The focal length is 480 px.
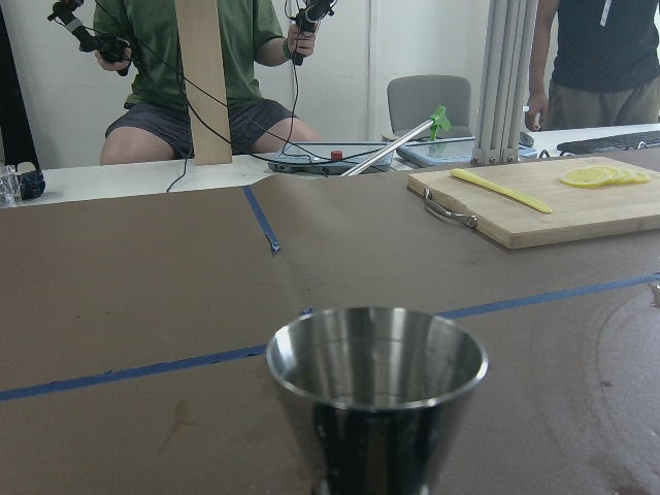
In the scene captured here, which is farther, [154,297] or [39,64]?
[39,64]

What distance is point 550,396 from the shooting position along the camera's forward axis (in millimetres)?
271

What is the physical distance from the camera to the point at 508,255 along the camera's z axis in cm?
44.5

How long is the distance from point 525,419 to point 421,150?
3.370 feet

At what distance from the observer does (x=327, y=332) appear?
22.2 cm

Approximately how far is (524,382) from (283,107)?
1407 mm

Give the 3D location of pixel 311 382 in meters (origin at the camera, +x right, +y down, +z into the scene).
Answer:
(-0.008, 0.058, 0.210)

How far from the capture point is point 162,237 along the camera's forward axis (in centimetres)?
50.2

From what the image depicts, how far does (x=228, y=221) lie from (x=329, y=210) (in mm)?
119

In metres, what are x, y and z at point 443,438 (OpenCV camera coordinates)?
(0.042, 0.069, 0.176)

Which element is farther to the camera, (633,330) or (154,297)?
(154,297)

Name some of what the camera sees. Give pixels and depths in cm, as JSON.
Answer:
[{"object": "green shirt", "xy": [239, 52], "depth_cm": 155.7}, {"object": "steel jigger", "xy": [376, 381], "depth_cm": 21.6}]

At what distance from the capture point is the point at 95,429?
25.4cm

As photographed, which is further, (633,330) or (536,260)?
(536,260)

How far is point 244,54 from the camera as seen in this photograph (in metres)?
1.575

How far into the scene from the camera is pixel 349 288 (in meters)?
0.392

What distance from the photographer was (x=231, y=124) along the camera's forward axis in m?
1.547

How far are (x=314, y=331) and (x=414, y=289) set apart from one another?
0.610 ft
